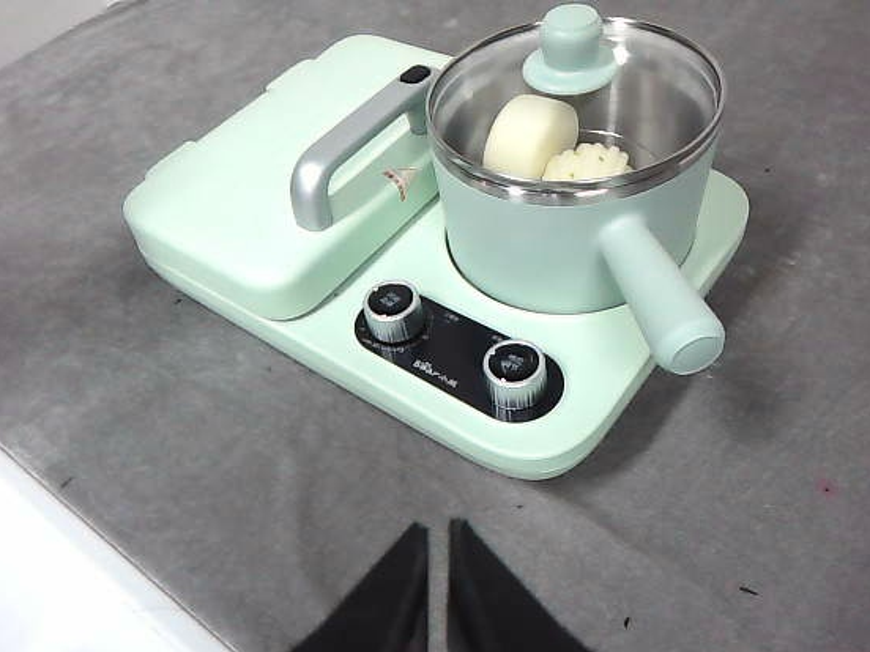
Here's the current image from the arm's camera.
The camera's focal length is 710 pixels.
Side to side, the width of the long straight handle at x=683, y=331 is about 3 centimeters.
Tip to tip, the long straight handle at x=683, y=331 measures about 9 centimeters.
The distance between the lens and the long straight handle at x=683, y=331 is 31 centimeters.
